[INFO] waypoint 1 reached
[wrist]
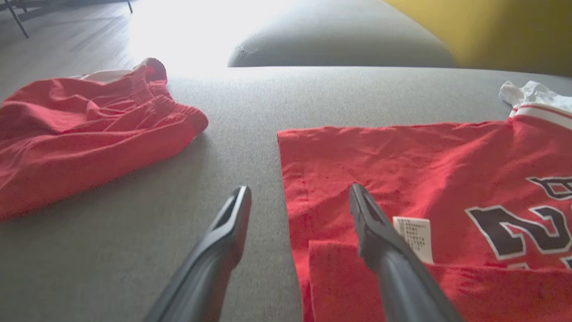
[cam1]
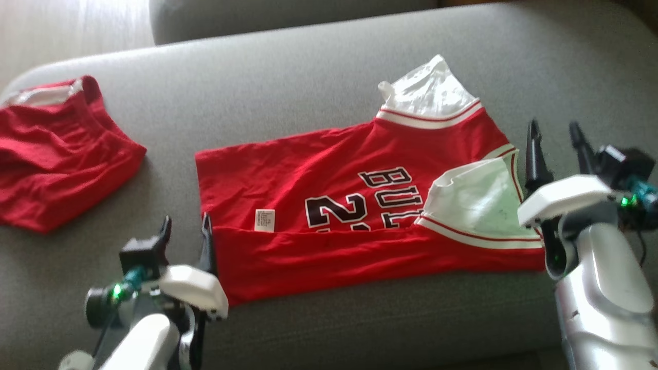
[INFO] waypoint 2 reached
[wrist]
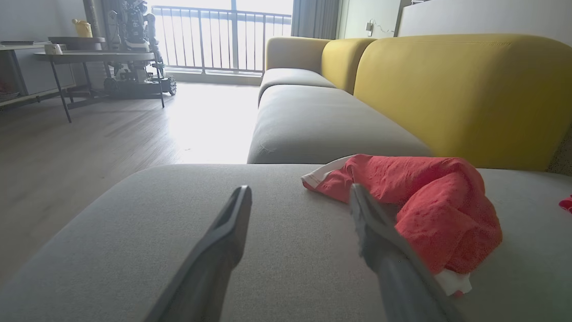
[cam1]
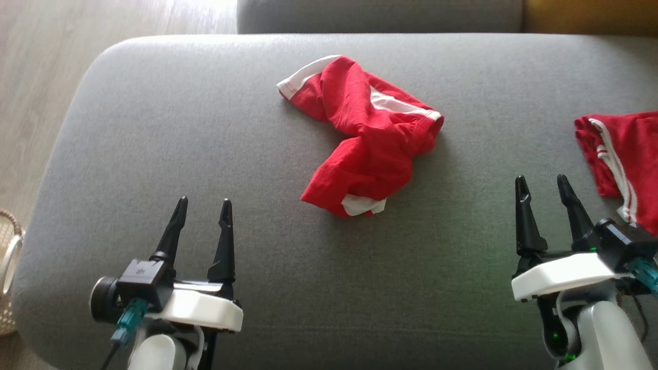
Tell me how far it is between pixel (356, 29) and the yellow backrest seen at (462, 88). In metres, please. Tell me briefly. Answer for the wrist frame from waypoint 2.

Somewhere around 1.989 m.

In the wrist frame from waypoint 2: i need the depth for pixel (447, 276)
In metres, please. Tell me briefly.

Roughly 0.243 m from the viewpoint.

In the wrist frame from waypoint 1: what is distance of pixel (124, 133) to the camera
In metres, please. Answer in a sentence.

Its depth is about 0.219 m.

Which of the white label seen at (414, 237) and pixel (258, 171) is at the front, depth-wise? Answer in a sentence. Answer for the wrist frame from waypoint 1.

Pretty sure it's the white label seen at (414, 237).

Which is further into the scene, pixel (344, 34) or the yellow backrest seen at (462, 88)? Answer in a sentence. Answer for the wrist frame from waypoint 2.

Pixel (344, 34) is the farther one.

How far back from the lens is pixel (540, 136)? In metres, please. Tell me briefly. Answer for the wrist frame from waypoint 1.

0.238 m, roughly.

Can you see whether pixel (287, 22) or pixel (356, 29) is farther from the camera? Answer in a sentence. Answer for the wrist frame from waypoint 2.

Pixel (287, 22) sits farther back.

